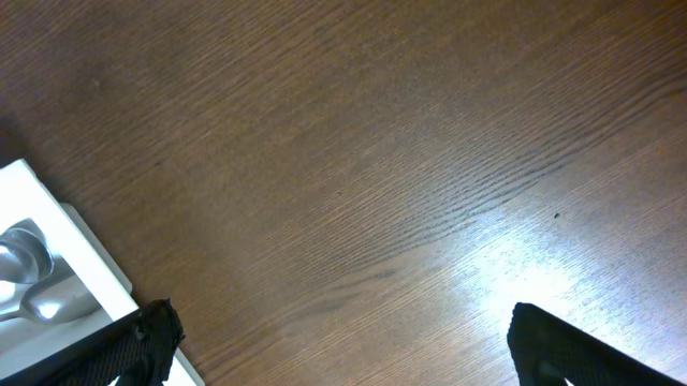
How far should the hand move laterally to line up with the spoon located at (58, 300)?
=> Left: 0.203 meters.
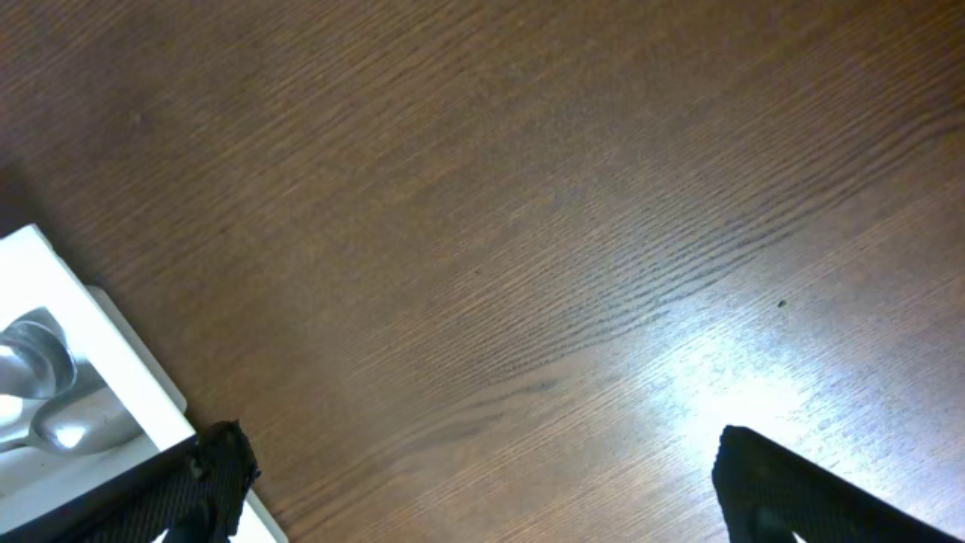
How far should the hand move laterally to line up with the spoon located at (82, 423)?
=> Left: 0.204 meters.
